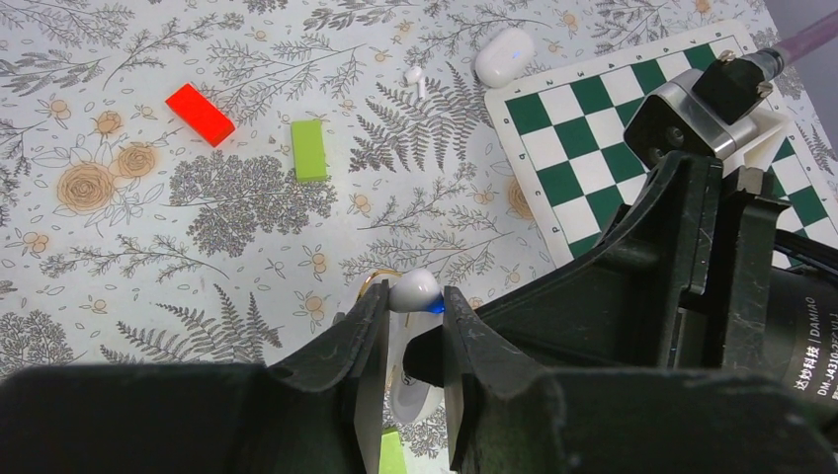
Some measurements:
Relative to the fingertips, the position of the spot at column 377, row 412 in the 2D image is lower.
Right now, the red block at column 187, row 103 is 30.0 centimeters from the gripper tips.
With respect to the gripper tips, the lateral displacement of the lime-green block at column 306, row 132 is 9.4 centimeters to the left.
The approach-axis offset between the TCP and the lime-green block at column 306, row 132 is 21.6 centimeters.
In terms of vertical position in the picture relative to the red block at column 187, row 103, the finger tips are further down.
